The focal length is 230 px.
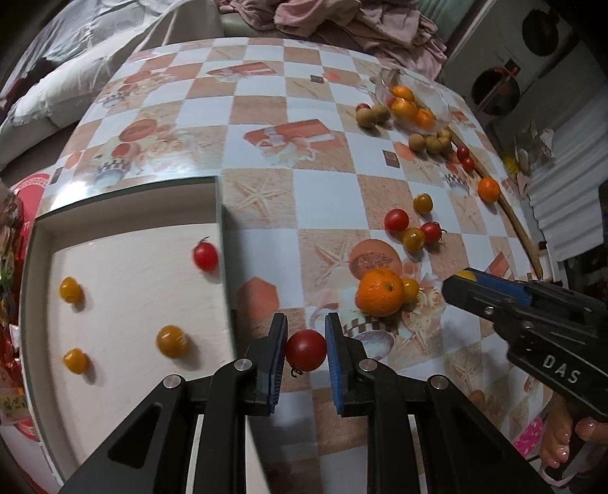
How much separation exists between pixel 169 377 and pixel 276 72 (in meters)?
0.378

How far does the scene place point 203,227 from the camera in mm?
174

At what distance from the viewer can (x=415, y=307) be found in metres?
0.194

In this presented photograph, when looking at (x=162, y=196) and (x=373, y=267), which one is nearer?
(x=162, y=196)

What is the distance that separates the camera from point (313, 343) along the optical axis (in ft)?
0.364

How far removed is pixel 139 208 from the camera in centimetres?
15.8

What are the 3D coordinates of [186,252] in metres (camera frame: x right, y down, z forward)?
(-0.092, -0.005, 0.164)

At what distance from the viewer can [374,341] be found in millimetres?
177

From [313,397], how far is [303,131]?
256 millimetres

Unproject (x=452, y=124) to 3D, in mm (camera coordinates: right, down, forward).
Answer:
(279, -260, 330)

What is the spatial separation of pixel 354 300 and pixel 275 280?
0.065 m

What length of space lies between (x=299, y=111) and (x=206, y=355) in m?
0.271

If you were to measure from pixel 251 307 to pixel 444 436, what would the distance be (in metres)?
0.147

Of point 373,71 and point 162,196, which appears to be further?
point 373,71

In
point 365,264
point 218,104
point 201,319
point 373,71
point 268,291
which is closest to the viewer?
point 201,319

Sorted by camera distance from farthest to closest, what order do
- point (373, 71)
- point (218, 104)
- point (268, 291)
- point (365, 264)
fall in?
point (373, 71), point (218, 104), point (365, 264), point (268, 291)

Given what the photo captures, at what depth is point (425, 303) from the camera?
197 millimetres

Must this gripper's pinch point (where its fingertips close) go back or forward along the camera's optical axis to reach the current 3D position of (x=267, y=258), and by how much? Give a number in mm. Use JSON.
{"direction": "forward", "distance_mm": 49}

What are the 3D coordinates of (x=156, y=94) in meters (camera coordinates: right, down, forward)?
(-0.208, -0.228, 0.214)

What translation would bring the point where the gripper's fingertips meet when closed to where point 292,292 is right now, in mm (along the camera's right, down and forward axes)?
(-11, -10, 45)

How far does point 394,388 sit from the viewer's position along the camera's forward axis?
65 mm

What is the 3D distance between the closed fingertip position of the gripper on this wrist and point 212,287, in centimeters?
7.6

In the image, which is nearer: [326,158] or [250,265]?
[250,265]

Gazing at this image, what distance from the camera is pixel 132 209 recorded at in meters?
0.156

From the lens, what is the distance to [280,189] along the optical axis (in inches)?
7.93

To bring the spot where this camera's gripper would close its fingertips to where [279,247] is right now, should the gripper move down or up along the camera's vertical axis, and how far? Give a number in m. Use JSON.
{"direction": "up", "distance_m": 0.044}

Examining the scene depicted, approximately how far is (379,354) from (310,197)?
14.7 centimetres
